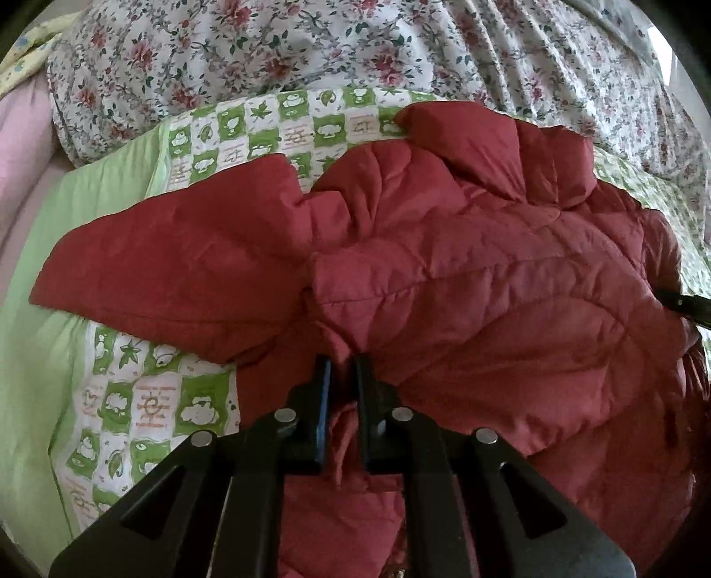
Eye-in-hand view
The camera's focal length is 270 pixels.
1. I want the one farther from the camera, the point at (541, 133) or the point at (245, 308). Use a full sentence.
Between the point at (541, 133) and the point at (245, 308), the more distant from the lens is the point at (541, 133).
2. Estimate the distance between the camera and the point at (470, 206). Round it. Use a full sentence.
From the viewpoint of this photo, the point at (470, 206) is 20 cm away.
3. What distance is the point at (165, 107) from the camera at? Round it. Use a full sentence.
The distance between the camera and the point at (165, 107) comes out to 27 cm.
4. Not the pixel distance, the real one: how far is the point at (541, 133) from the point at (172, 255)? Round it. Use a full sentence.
The actual distance between the point at (541, 133) and the point at (172, 255) is close to 41 cm.
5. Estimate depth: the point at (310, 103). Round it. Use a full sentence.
The distance between the lens and the point at (310, 103) is 28 cm.
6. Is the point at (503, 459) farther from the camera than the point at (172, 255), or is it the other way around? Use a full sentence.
Comparing the point at (503, 459) with the point at (172, 255), the object at greater depth is the point at (172, 255).
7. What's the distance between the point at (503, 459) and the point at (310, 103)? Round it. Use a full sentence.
Measured in 3D, the distance from the point at (503, 459) to the point at (310, 103) is 36 cm.
